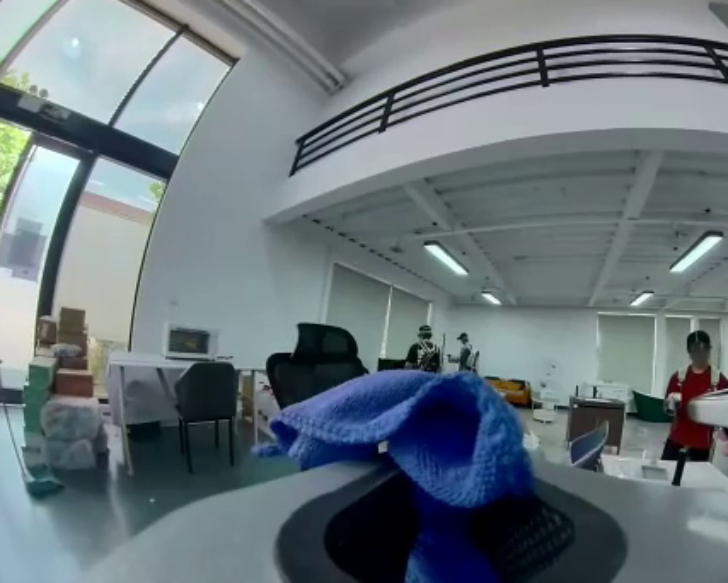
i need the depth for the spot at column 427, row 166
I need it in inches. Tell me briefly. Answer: The camera sees the spot at column 427, row 166 at a depth of 70.2 in.
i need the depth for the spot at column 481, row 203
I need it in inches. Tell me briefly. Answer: The camera sees the spot at column 481, row 203 at a depth of 97.5 in.
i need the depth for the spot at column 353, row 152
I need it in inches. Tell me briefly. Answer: The camera sees the spot at column 353, row 152 at a depth of 92.5 in.
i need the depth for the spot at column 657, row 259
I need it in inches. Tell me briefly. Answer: The camera sees the spot at column 657, row 259 at a depth of 84.5 in.
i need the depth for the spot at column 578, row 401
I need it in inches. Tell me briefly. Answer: The camera sees the spot at column 578, row 401 at a depth of 97.4 in.
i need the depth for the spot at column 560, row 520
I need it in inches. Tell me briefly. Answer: The camera sees the spot at column 560, row 520 at a depth of 1.6 in.
